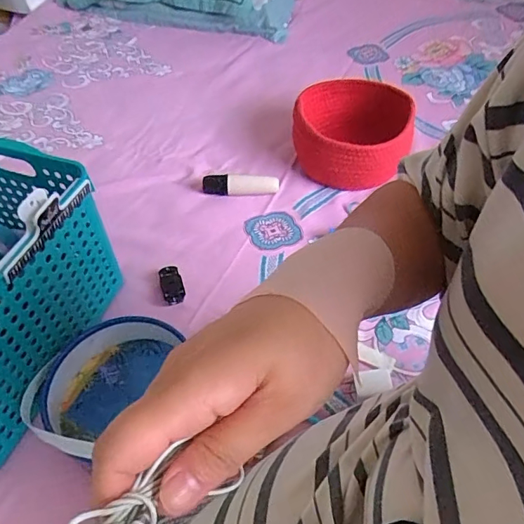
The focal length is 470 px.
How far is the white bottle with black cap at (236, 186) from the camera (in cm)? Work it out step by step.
Edge pixels: (202, 184), (279, 184)
Actual size: about 13.8 cm
Size in pixels = 279 - 202 = 77 px
Depth = focal length * actual size / size in pixels = 470 * 13.8 / 77 = 84.2 cm
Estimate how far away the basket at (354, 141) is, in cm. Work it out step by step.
Edge pixels: (292, 134), (413, 134)
Actual size: about 21.6 cm
Size in pixels = 413 - 292 = 121 px
Depth = focal length * actual size / size in pixels = 470 * 21.6 / 121 = 83.9 cm
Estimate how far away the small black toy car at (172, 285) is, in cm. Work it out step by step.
Edge pixels: (166, 266), (176, 304)
Actual size: about 5.9 cm
Size in pixels = sqrt((176 - 166)^2 + (304 - 266)^2) = 39 px
Depth = focal length * actual size / size in pixels = 470 * 5.9 / 39 = 71.1 cm
